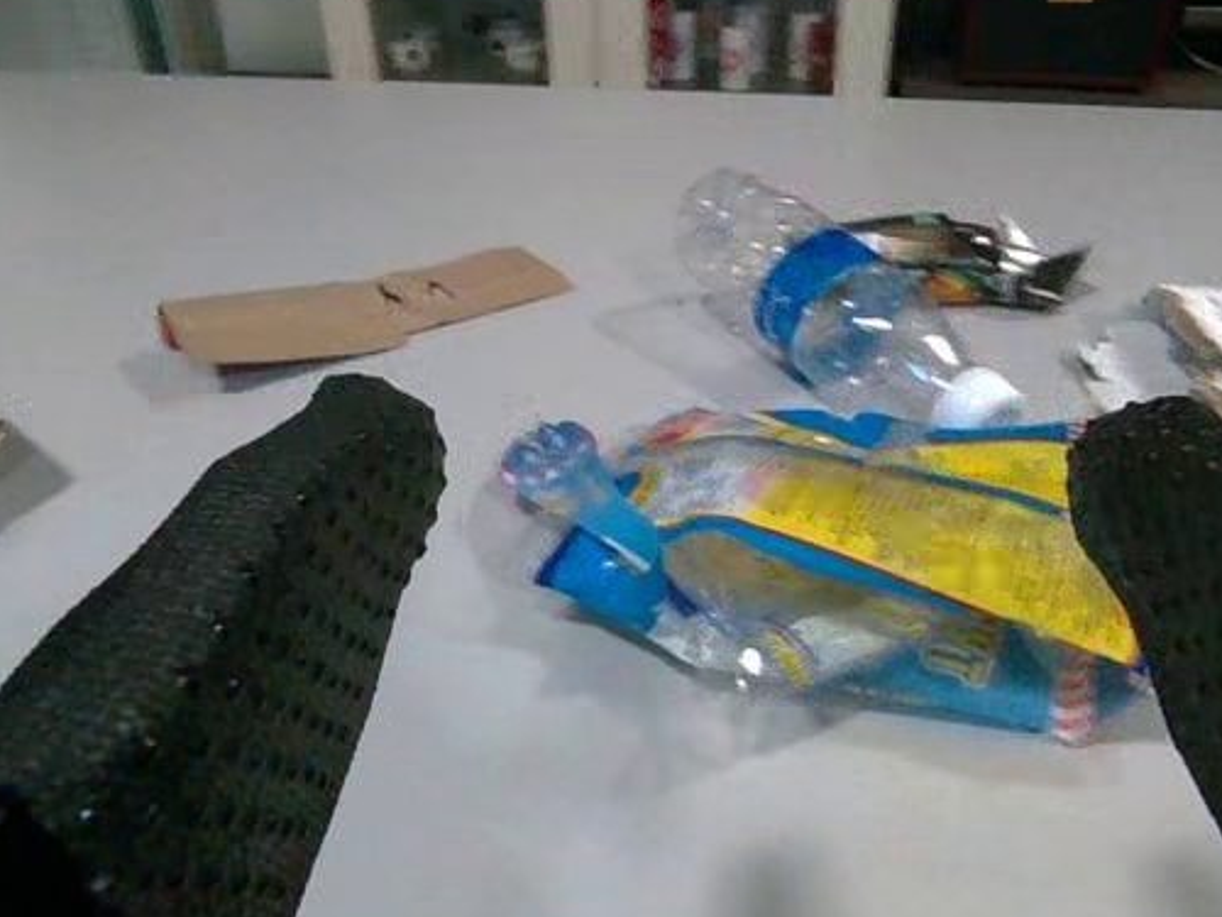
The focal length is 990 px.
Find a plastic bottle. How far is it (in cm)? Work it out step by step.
Location: (851, 319)
Endpoints: (796, 370), (886, 264)
Span in pixels = √((886 − 796)² + (370 − 264)²) = 139 px
Physical span ≈ 4.7 cm
Distance from the camera = focal length × physical span ÷ span in pixels = 990 × 4.7 ÷ 139 = 33.5 cm
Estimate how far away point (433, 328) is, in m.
0.388
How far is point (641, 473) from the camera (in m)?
0.259
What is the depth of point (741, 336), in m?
0.385
